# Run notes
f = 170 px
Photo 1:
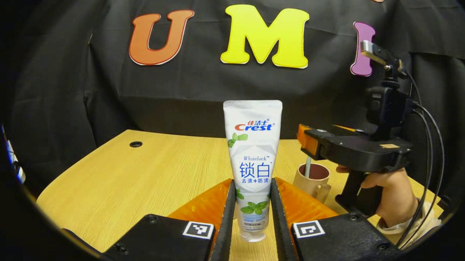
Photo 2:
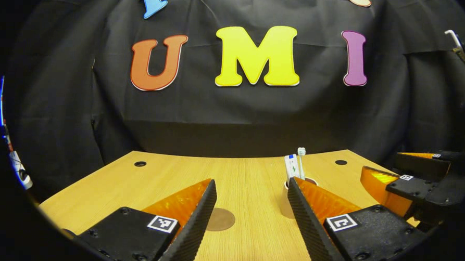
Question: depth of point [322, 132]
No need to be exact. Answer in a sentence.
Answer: Point [322, 132] lies at roughly 62 cm from the camera.

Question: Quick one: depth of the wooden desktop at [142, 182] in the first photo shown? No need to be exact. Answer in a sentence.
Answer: From where the picture was taken, the wooden desktop at [142, 182] in the first photo shown is about 36 cm away.

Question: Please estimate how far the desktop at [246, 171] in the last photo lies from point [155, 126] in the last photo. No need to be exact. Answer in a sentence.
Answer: The 3D distance between the desktop at [246, 171] in the last photo and point [155, 126] in the last photo comes to 43 cm.

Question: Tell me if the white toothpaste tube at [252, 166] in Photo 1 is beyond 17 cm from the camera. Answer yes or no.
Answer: No

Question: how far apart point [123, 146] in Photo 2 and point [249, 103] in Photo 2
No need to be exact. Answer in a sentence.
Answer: The vector from point [123, 146] in Photo 2 to point [249, 103] in Photo 2 has a length of 66 cm.

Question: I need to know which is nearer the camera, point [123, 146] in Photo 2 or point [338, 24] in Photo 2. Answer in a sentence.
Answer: From the camera's viewpoint, the closer of point [123, 146] in Photo 2 and point [338, 24] in Photo 2 is point [338, 24] in Photo 2.

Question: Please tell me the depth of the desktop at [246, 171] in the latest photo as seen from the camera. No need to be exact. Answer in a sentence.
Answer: The camera is separated from the desktop at [246, 171] in the latest photo by 56 cm.

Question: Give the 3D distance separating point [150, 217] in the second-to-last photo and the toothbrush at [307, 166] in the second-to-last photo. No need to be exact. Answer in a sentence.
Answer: The direct distance between point [150, 217] in the second-to-last photo and the toothbrush at [307, 166] in the second-to-last photo works out to 29 cm.

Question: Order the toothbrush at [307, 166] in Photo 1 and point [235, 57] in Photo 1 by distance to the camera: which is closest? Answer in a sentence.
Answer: Of the toothbrush at [307, 166] in Photo 1 and point [235, 57] in Photo 1, nearest the camera position is the toothbrush at [307, 166] in Photo 1.

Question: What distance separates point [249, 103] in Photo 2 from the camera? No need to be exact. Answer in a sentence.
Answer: In camera coordinates, point [249, 103] in Photo 2 has a depth of 62 cm.

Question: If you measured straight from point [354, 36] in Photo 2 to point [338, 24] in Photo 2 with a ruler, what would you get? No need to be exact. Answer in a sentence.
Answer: The estimated distance from point [338, 24] in Photo 2 to point [354, 36] in Photo 2 is 10 cm.

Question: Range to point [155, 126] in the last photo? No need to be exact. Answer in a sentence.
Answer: The distance from the camera to point [155, 126] in the last photo is 67 cm.

